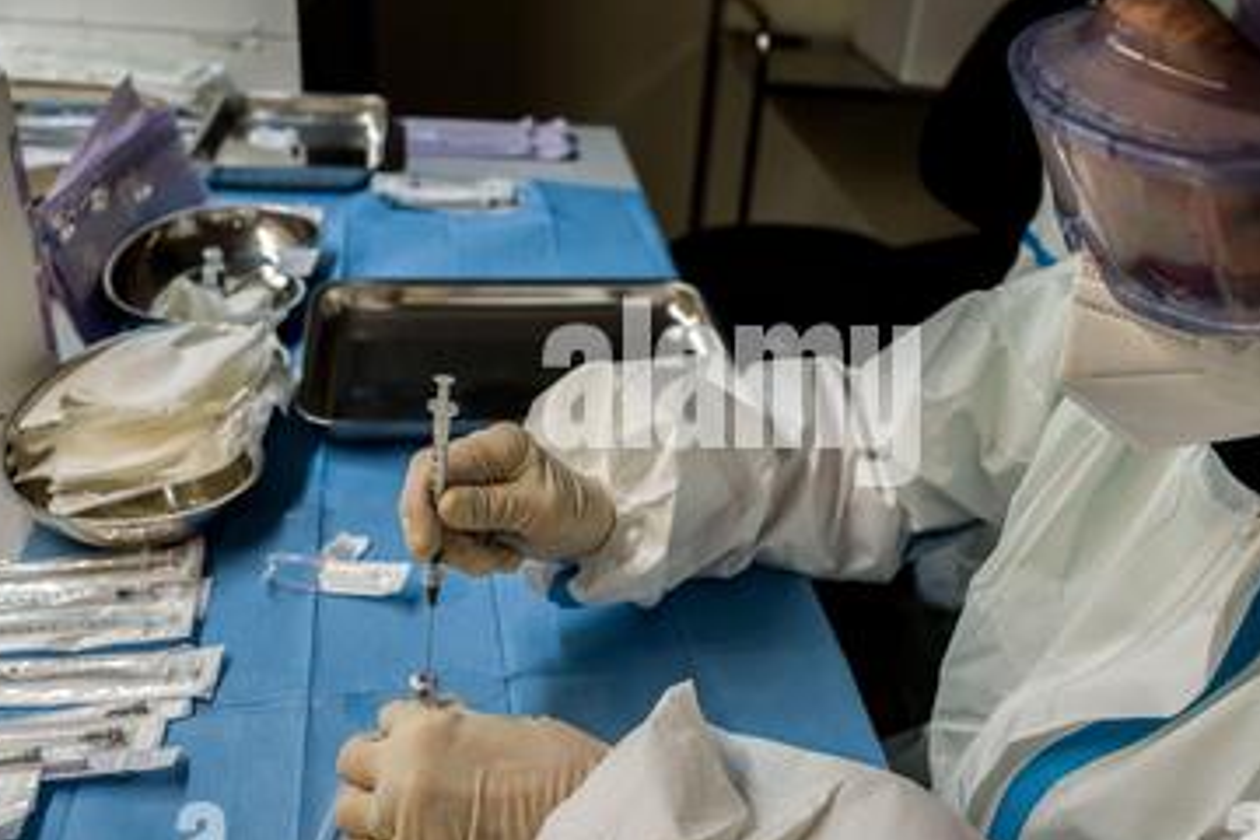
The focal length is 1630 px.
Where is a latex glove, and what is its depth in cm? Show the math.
Position in the image: (453, 796)
Opposite edges: (341, 827), (603, 747)
Size in the image = √((603 - 341)² + (827 - 747)²) = 274 px
Physical size ≈ 10.5 cm
Distance = focal length · physical size / size in the image = 1630 · 10.5 / 274 = 62.5 cm
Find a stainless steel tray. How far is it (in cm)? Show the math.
Position in the image: (467, 344)
Opposite edges: (306, 372), (705, 309)
Size in the image = √((705 - 306)² + (372 - 309)²) = 404 px
Physical size ≈ 23.9 cm
Distance = focal length · physical size / size in the image = 1630 · 23.9 / 404 = 96.4 cm
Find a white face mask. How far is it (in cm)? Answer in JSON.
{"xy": [1191, 376], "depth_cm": 65.2}
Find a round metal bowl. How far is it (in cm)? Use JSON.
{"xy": [127, 516], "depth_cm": 73.9}
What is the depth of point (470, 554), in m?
0.737
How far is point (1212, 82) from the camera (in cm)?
58.9
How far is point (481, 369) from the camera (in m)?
0.947
